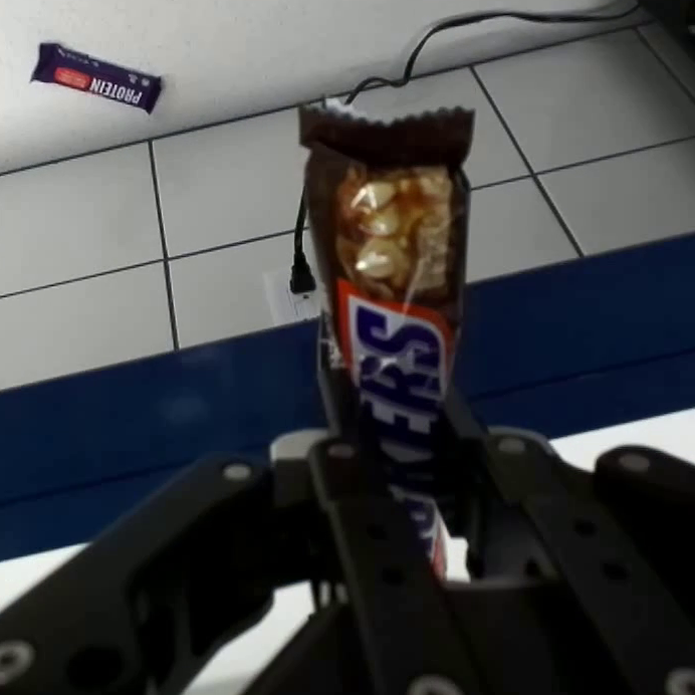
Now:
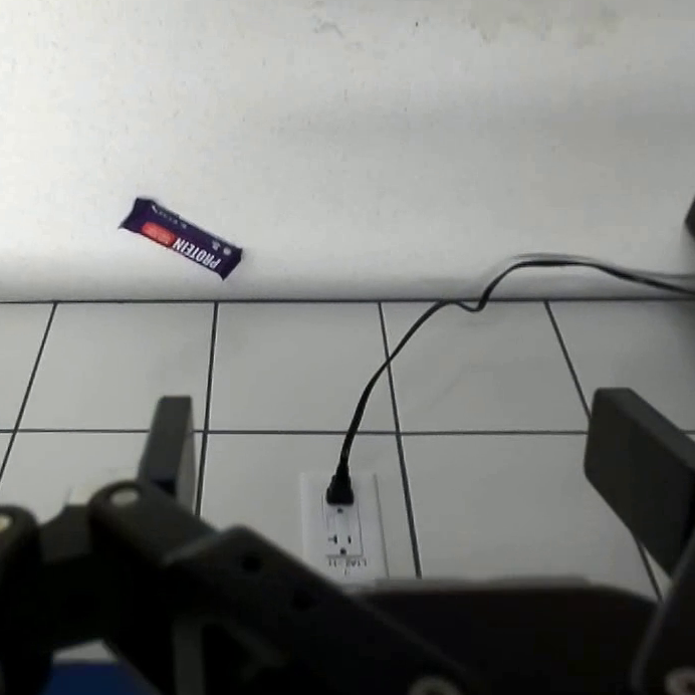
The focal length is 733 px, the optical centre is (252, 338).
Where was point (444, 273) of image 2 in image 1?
[364, 58]
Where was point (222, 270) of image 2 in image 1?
[146, 104]
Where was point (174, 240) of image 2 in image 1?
[90, 82]
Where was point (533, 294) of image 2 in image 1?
[457, 61]
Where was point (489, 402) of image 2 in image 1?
hidden
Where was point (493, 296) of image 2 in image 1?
[416, 71]
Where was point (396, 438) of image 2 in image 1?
hidden
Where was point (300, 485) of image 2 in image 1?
[265, 283]
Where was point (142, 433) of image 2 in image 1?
[109, 274]
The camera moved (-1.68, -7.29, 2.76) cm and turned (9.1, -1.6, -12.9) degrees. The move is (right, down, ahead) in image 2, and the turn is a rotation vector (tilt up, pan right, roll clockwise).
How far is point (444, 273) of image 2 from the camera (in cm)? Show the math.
Same point in image 1: (364, 58)
Lens distortion: small
Without the rotation = (364, 58) rotated by (-9.1, 1.6, 12.9) degrees = (424, 215)
Shift in y = 215 - 273 = -58 px
Pixels from centre = 215 - 338 = -123 px
Depth = (focal length * move down - pixels from centre * move ahead) / shift = (733 * (-7.29) - (-123) * 2.76) / (-58) = (-5343.57 - (-339.48)) / (-58) = -5004.09 / (-58) = 86.3 cm
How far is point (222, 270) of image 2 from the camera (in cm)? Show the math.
Same point in image 1: (146, 104)
Lens distortion: small
Without the rotation = (146, 104) rotated by (-9.1, 1.6, 12.9) degrees = (210, 212)
Shift in y = 212 - 270 = -58 px
Pixels from centre = 212 - 338 = -126 px
Depth = (focal length * move down - pixels from centre * move ahead) / shift = (733 * (-7.29) - (-126) * 2.76) / (-58) = (-5343.57 - (-347.76)) / (-58) = -4995.81 / (-58) = 86.1 cm
